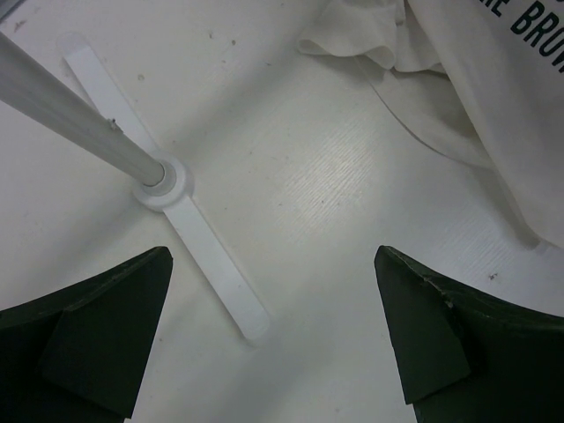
What distance separates the surface at (407,359) from the surface at (412,172) (mm)? Answer in JSON. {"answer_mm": 273}
Checking: how far is the surface at (184,22) from my camera right now (mm)? Answer in JSON. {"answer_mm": 375}
From the camera's viewpoint, is the surface at (338,382) closer in than the surface at (407,359)? Answer in JSON. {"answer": false}
What's the camera depth reading for the surface at (63,77) (mm)? Answer in JSON. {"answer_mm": 367}
How far does the surface at (310,164) sit from the surface at (63,77) (mm)? Answer in JSON. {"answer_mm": 282}
how far away is the surface at (383,156) from the surface at (184,22)
In mm, please. Answer in JSON. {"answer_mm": 262}
From the camera, how far is the surface at (412,172) (mm)? Answer in JSON. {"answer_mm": 353}
